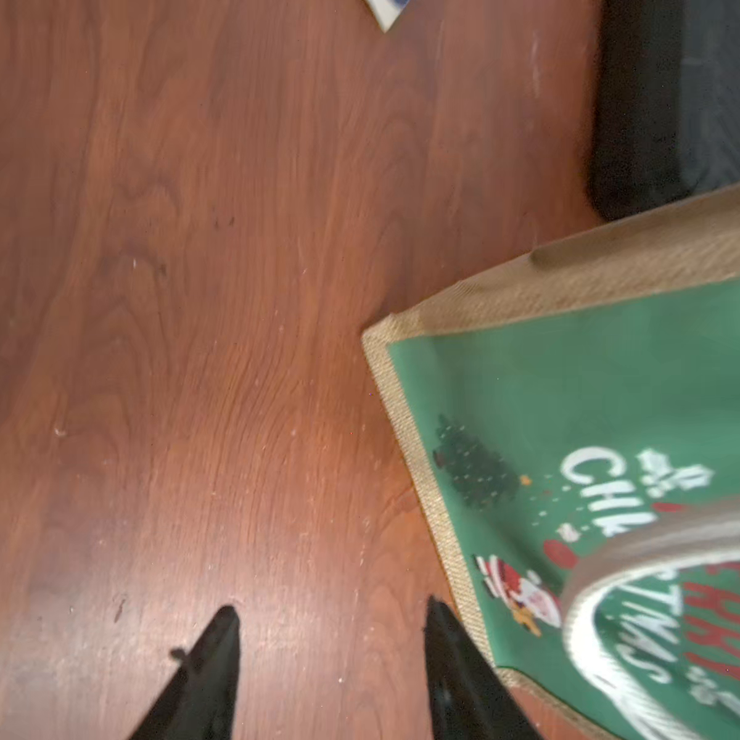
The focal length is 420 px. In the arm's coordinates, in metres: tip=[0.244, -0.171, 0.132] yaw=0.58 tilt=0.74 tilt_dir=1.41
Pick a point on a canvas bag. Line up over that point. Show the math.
Canvas bag: at (660, 402)
Going straight down, the gripper lands at: (207, 506)
Gap right in the image ≈ 0.110 m
Gap up in the image ≈ 0.044 m
Image right, in the arm's axes = (cos(yaw), sin(yaw)) = (cos(0.58), sin(0.58)) = (0.836, 0.548)
Image up, in the arm's axes = (-sin(yaw), cos(yaw)) = (-0.548, 0.836)
Move = gap right · image right + gap up · image up = 0.110 · (0.836, 0.548) + 0.044 · (-0.548, 0.836) = (0.068, 0.097) m
Target = tip + move = (0.244, -0.171) + (0.068, 0.097) = (0.312, -0.074) m
Length of the move = √(0.068² + 0.097²) = 0.118 m
Lined up before moving (within 0.02 m)? 0.118 ≥ 0.02, so no
